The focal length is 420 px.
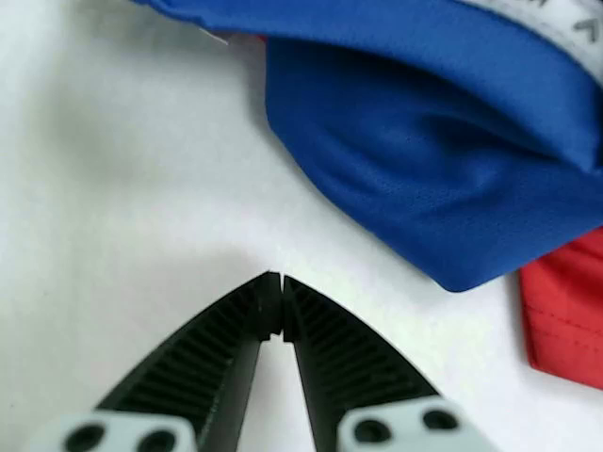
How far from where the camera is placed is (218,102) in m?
0.183

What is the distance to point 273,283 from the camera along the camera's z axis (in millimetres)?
131

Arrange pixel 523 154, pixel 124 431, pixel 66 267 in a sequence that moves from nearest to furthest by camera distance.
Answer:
1. pixel 124 431
2. pixel 523 154
3. pixel 66 267

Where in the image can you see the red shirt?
(565, 321)

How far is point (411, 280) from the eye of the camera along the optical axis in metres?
0.178

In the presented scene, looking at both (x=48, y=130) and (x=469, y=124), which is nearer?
(x=469, y=124)

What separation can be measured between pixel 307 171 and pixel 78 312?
10.7cm

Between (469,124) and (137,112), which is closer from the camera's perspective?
(469,124)

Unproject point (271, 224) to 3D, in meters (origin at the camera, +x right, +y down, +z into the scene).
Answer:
(-0.012, -0.001, 0.178)

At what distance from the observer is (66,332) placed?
0.167 meters

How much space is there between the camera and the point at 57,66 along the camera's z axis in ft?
0.592

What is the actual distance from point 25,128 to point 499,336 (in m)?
0.214

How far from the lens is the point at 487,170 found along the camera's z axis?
0.150 m

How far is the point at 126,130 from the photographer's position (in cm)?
17.9

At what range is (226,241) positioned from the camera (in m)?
0.175

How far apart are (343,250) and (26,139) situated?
0.456 feet

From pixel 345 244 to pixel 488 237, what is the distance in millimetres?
55

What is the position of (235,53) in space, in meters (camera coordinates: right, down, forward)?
(-0.029, -0.076, 0.187)
